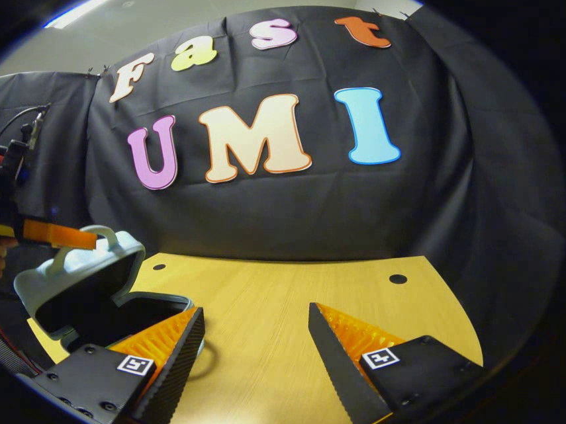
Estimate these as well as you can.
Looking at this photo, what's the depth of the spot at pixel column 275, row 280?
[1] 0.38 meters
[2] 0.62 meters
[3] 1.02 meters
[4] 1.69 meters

[2] 0.62 meters

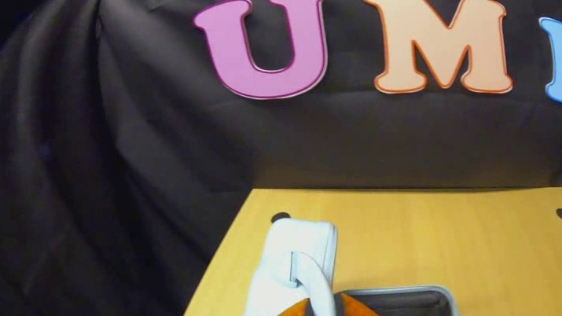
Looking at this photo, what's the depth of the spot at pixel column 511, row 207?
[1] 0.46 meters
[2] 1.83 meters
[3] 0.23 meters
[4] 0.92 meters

[1] 0.46 meters

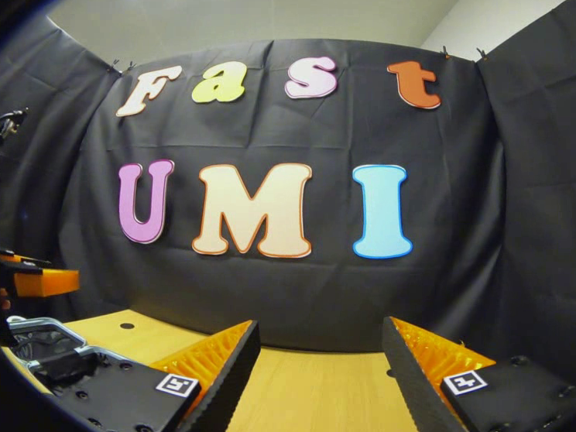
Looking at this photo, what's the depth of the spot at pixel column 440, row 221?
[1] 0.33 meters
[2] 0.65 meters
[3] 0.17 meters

[2] 0.65 meters

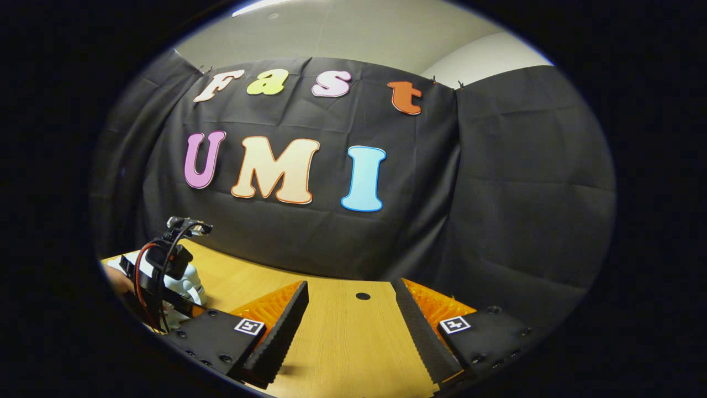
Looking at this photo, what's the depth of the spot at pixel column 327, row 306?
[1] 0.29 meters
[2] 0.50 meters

[2] 0.50 meters

